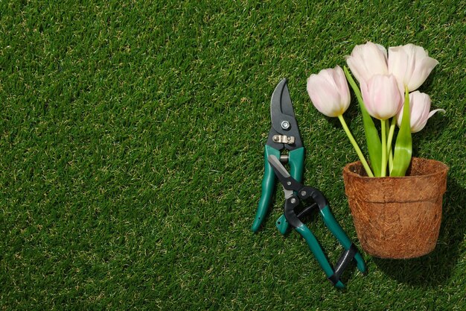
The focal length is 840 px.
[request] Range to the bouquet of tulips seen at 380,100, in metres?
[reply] 1.055 m
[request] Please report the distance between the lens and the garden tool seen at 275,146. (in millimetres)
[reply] 1155 mm
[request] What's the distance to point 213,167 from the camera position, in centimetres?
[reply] 118.7 cm
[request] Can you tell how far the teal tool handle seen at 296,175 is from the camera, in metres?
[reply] 1.145 m
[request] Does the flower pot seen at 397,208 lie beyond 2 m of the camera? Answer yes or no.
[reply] No
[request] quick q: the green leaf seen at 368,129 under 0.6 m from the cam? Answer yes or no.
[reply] No
